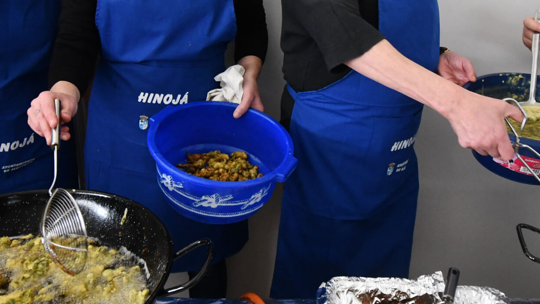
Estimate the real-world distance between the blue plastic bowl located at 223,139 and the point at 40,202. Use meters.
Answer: Roughly 0.41m
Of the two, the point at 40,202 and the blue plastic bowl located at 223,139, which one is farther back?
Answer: The blue plastic bowl located at 223,139
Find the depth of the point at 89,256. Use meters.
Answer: Roughly 0.94m
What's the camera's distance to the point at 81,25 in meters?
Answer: Roughly 1.27m
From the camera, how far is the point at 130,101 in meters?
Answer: Roughly 1.33m
